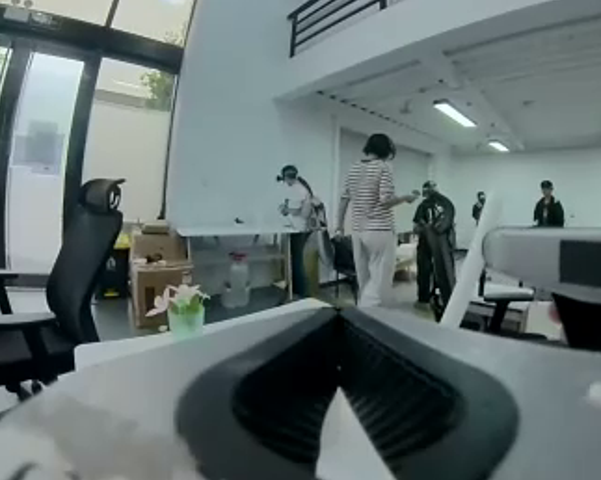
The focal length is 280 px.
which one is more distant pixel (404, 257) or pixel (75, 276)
Pixel (404, 257).
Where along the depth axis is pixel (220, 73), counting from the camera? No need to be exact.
9 feet.
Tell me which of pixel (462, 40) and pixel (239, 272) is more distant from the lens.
Pixel (239, 272).
